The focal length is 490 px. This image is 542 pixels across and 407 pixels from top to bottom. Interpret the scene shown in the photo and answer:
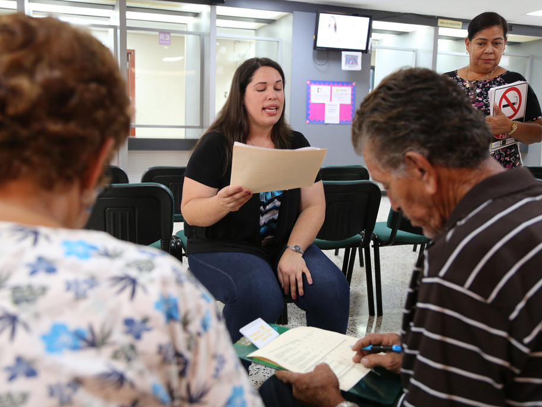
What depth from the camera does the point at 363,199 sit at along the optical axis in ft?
8.43

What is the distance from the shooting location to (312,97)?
23.6 feet

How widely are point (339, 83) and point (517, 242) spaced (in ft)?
22.4

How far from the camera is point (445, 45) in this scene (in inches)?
333

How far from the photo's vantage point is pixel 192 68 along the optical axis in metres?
6.66

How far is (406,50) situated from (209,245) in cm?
695

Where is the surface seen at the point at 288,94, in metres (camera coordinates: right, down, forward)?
(0.26, -1.60, 7.14)

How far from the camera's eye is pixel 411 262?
4.08 m

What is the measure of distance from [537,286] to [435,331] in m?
0.17

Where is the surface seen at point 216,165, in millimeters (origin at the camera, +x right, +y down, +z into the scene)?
(-224, -153, 1985)

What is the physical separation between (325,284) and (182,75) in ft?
17.6

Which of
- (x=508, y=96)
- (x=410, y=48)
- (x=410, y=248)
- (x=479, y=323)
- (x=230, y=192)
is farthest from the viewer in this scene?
(x=410, y=48)

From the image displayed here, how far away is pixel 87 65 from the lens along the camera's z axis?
21.4 inches

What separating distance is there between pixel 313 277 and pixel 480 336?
3.93 ft

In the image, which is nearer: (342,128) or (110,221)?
(110,221)

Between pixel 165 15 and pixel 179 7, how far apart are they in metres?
0.25

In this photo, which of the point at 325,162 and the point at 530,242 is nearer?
the point at 530,242

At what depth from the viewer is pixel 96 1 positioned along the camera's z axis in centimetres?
630

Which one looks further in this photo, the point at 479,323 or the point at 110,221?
the point at 110,221

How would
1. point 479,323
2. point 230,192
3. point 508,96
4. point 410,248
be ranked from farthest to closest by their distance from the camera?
point 410,248
point 508,96
point 230,192
point 479,323

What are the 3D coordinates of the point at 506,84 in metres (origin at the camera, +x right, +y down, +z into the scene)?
(1.16, -0.58, 2.42)

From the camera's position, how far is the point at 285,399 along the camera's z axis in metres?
1.18

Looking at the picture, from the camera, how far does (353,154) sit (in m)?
7.62
